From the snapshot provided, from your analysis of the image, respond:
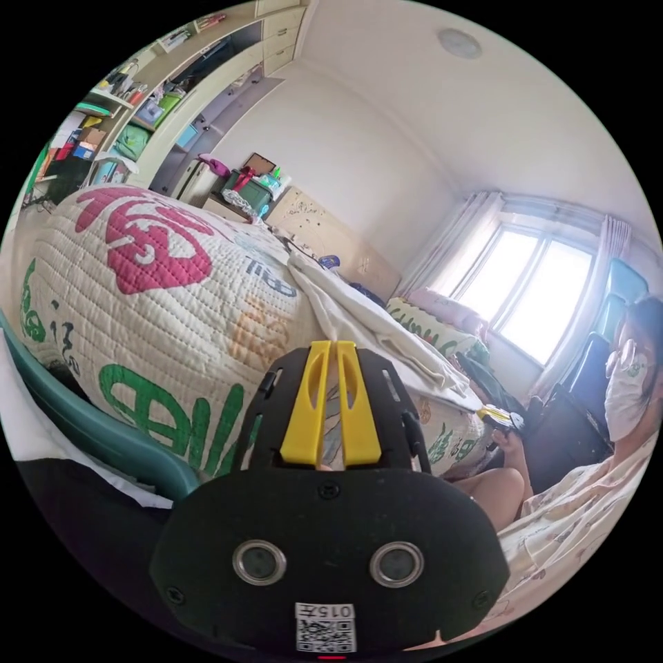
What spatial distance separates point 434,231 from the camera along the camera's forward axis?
325.6 centimetres

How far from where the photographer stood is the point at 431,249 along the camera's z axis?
3080 millimetres

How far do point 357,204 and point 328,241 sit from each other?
83.4 cm

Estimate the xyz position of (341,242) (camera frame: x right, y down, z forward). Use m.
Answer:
(0.093, -1.596, 3.071)

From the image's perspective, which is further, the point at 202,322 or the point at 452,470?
the point at 452,470

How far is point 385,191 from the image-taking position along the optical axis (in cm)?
274.9

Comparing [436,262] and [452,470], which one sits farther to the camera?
[436,262]

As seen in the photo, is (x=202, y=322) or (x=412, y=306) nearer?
(x=202, y=322)

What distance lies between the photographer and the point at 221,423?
0.21m

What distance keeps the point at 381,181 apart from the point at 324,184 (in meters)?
1.00

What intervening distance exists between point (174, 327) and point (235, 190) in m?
2.78

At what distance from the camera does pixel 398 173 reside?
8.478 feet

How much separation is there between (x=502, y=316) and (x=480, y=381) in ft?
6.31

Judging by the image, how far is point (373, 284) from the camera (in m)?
3.56

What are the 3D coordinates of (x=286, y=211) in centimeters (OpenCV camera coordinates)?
(-75.7, -193.4, 258.7)

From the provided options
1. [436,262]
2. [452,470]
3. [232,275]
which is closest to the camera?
[232,275]

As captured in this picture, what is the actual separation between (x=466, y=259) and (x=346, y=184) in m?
2.32

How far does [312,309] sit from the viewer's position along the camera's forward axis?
0.37 metres

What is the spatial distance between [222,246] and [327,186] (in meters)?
3.20

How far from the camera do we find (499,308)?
215.0 cm

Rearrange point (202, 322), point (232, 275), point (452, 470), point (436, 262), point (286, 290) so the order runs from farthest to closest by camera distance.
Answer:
1. point (436, 262)
2. point (452, 470)
3. point (286, 290)
4. point (232, 275)
5. point (202, 322)

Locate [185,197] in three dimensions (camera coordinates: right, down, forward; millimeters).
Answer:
(-1948, -1801, 1655)

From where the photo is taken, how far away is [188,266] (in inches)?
8.36
